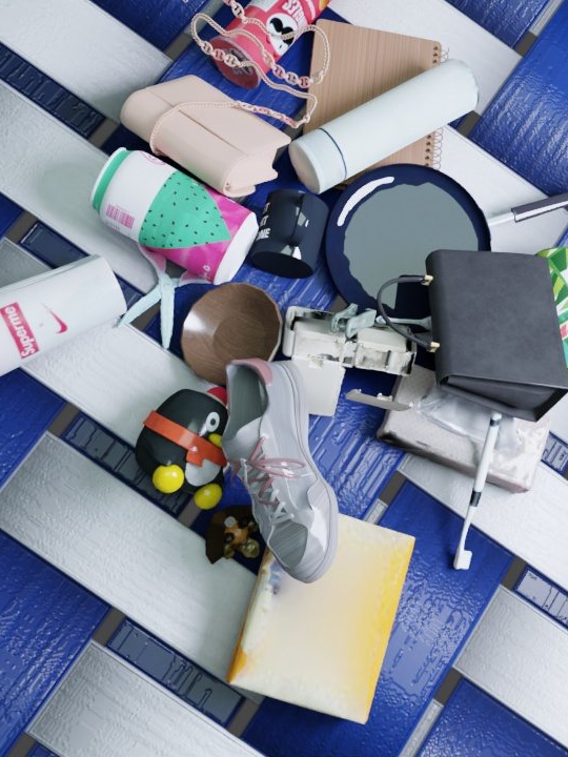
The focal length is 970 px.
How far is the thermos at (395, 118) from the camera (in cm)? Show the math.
Edge pixels: (295, 171), (474, 78)
Real size across the line of sight ≈ 23.3 cm
Size in the image = √((474 - 295)² + (171 - 78)²) = 202 px
Depth = focal length × real size / size in the image = 970 × 23.3 / 202 = 111.9 cm
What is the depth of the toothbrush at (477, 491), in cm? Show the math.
Edge pixels: (498, 412), (459, 570)
Real size across the line of sight ≈ 17.7 cm
Size in the image = √((498 - 459)² + (570 - 412)²) = 163 px
Depth = focal length × real size / size in the image = 970 × 17.7 / 163 = 105.3 cm
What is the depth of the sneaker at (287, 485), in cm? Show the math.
Edge pixels: (245, 359), (311, 583)
Real size across the line of sight ≈ 22.6 cm
Size in the image = √((311 - 245)² + (583 - 359)²) = 234 px
Depth = focal length × real size / size in the image = 970 × 22.6 / 234 = 93.7 cm
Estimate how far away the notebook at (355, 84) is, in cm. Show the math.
Edge pixels: (380, 29), (380, 163)
Real size across the line of sight ≈ 16.2 cm
Size in the image = 163 - 29 = 134 px
Depth = focal length × real size / size in the image = 970 × 16.2 / 134 = 117.3 cm
